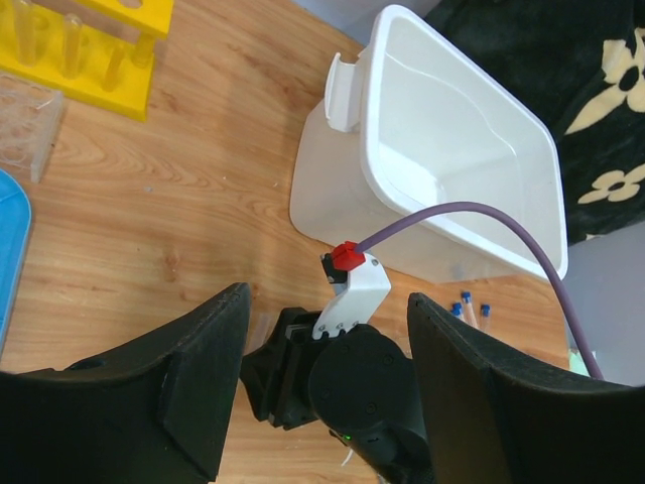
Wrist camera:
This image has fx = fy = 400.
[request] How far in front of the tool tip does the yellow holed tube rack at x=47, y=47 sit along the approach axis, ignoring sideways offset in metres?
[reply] around 0.280 meters
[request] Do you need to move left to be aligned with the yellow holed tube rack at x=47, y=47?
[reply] yes
